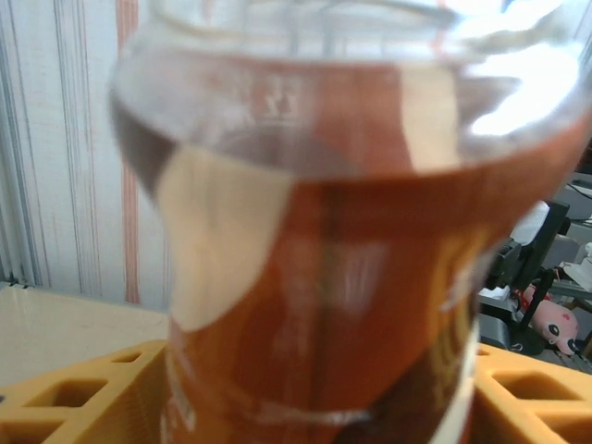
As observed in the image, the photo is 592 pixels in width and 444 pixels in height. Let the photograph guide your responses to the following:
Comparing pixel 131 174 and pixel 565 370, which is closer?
pixel 565 370

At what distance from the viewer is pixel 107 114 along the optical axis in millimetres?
657

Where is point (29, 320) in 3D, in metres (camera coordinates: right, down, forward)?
(-0.493, 0.189, 0.667)

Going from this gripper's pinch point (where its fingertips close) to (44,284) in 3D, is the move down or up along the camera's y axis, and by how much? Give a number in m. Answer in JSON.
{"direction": "down", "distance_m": 0.112}

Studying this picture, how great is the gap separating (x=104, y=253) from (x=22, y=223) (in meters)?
0.174

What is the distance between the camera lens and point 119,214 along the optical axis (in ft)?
2.416

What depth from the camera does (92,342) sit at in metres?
0.647

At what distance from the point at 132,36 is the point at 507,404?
71.3 cm

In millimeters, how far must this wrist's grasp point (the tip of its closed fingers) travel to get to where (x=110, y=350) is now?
665

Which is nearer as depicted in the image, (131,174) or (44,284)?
(131,174)

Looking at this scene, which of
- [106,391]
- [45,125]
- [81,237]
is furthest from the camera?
[81,237]

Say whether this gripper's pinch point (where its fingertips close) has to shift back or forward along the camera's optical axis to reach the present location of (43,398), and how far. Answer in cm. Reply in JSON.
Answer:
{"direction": "back", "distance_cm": 2.6}

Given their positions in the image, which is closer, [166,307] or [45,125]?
[45,125]

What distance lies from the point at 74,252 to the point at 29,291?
11.1 centimetres

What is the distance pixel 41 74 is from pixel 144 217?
0.310 m

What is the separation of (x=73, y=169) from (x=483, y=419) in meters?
0.800

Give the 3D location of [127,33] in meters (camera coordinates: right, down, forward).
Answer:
(-0.278, -0.313, 0.602)

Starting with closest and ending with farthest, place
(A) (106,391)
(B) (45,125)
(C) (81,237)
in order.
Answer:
(A) (106,391) < (B) (45,125) < (C) (81,237)

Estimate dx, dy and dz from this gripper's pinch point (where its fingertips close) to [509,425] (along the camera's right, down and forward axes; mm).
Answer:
(35, -1, -36)

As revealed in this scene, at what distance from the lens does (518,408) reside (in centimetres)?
5.8

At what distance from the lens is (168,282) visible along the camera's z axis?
2.614 feet

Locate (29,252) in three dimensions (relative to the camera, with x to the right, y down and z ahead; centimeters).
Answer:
(-57.9, 7.3, 78.5)

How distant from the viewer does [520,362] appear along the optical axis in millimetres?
74

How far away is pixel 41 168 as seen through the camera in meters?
0.705

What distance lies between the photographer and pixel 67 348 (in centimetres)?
62.6

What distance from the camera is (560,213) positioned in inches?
17.17

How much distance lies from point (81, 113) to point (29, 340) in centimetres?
41.7
